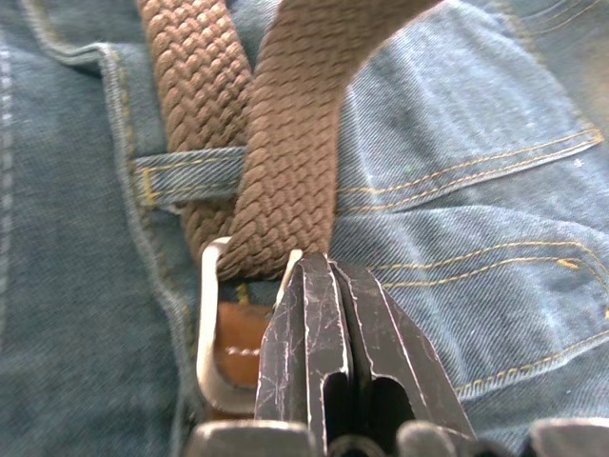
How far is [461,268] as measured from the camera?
0.127 metres

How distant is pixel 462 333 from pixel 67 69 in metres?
0.152

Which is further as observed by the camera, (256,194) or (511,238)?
(511,238)

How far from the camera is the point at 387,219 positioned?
0.126m

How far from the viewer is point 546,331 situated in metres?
0.125

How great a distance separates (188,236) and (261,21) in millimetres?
81

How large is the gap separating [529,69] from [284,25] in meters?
0.171

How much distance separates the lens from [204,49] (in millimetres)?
115

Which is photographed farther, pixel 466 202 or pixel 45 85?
pixel 466 202

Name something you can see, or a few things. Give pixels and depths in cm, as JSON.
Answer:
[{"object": "stiff buckle", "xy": [214, 325], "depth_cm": 8.7}]

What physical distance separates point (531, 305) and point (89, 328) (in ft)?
0.447

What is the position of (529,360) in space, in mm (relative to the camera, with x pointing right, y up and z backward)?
(71, -42, -117)

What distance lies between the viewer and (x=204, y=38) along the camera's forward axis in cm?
11.6

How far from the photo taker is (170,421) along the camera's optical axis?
90 millimetres

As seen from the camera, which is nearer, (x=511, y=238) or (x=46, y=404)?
(x=46, y=404)

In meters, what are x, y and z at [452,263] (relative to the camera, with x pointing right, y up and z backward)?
(0.050, -0.012, -0.127)

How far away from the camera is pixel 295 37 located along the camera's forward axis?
10.6 cm

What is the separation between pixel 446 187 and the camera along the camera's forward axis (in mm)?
146
